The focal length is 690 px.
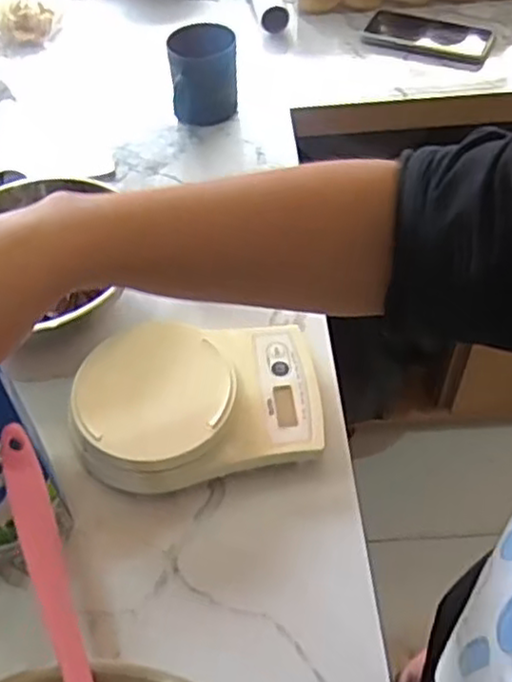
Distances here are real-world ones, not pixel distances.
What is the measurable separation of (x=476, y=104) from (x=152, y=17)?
500 millimetres

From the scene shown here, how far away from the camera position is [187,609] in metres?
0.470

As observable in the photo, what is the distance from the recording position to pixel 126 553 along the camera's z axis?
49.3 centimetres

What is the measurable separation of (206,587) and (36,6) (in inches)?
32.13

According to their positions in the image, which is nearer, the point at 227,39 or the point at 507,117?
the point at 227,39

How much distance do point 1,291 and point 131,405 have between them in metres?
0.235

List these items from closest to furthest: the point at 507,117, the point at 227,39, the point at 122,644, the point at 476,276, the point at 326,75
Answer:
1. the point at 476,276
2. the point at 122,644
3. the point at 227,39
4. the point at 507,117
5. the point at 326,75

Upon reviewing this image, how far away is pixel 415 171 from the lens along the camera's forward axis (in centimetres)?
34.8

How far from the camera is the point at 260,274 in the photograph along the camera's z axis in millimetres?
359

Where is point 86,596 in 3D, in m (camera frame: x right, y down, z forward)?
(-0.114, 0.169, 0.475)

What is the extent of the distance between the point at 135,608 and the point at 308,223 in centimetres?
28.5

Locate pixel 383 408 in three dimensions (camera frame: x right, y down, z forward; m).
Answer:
(0.257, 0.133, 1.443)

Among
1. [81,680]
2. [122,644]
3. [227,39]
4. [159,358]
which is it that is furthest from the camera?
[227,39]

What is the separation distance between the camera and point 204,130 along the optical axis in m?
0.787

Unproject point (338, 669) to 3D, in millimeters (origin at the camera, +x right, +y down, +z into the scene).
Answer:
(50, 200, 450)

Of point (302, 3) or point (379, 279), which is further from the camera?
point (302, 3)

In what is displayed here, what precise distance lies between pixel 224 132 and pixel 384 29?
13.31 inches

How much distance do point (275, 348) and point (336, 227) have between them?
227mm

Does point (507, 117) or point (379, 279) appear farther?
point (507, 117)

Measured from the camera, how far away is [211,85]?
29.79 inches

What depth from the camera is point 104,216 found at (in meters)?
0.308

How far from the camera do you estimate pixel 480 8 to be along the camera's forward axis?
3.160ft

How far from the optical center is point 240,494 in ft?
1.692
